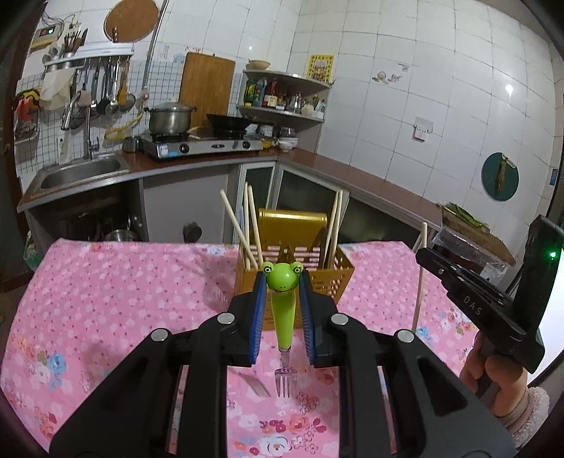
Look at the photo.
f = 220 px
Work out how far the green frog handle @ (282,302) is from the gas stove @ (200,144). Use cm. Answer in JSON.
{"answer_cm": 109.1}

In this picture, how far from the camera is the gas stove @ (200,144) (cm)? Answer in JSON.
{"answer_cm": 102.0}

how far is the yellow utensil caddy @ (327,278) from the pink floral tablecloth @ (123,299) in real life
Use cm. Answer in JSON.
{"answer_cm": 32.8}

